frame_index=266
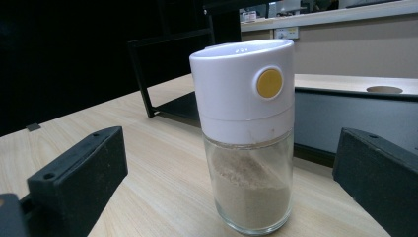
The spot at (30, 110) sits 1103 millimetres from the camera.
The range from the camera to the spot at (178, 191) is 221 millimetres.
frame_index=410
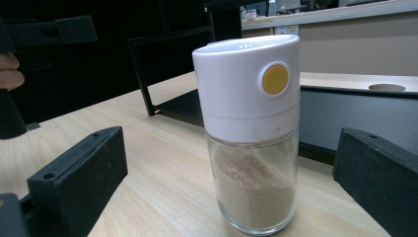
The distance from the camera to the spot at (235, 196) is 137 millimetres.
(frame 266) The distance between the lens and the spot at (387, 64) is 1311 millimetres.
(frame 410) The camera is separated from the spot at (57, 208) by 57 millimetres.
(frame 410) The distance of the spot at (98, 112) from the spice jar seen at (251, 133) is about 477 millimetres.
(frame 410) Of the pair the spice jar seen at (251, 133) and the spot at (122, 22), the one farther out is the spot at (122, 22).
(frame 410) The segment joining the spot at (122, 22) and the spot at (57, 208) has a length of 1488 millimetres.
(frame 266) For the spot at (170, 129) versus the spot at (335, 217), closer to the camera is the spot at (335, 217).
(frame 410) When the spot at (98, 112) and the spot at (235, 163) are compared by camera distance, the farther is the spot at (98, 112).
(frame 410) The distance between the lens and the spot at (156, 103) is 485 millimetres.
